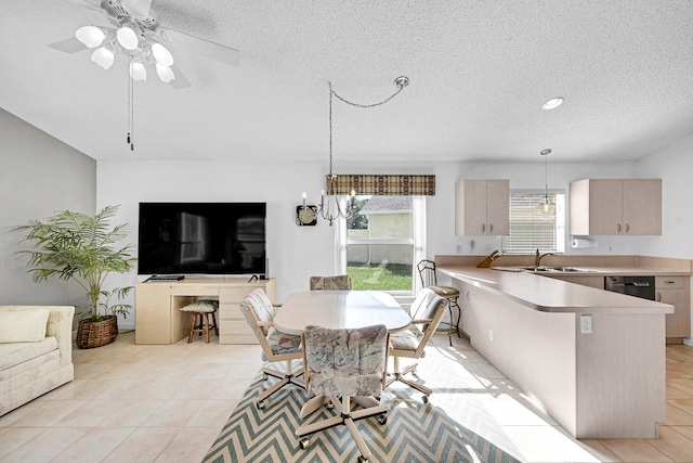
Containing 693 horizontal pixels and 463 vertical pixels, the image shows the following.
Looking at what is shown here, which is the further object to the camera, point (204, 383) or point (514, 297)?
point (204, 383)

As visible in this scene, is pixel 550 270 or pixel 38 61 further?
pixel 550 270

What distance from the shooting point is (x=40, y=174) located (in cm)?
358

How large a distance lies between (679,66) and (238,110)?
12.3 feet

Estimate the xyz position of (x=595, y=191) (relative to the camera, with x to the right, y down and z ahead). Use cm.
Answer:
(306, -49, 396)

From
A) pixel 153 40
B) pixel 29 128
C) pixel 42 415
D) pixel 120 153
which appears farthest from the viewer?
pixel 120 153

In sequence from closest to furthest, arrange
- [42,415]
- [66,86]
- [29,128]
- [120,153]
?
[42,415] < [66,86] < [29,128] < [120,153]

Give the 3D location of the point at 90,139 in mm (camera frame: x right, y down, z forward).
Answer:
(-3007, -1081, 3771)

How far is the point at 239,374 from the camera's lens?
3018 millimetres

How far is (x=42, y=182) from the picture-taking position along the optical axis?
3605mm

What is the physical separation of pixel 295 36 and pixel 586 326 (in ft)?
8.88

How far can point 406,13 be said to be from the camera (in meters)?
2.02

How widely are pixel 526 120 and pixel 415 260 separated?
214cm

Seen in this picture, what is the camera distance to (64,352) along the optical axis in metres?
2.81

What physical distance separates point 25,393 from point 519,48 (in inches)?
177

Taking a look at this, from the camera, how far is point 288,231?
14.3ft

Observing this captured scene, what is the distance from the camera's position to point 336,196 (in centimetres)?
426

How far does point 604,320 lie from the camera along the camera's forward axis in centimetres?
204

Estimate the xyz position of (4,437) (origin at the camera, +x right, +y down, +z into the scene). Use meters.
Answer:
(-2.24, 1.35, 2.10)

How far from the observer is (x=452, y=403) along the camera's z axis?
2475 millimetres

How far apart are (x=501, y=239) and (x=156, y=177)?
478 centimetres

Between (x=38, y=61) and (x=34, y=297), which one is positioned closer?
(x=38, y=61)

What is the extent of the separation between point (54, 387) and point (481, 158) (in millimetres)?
5080
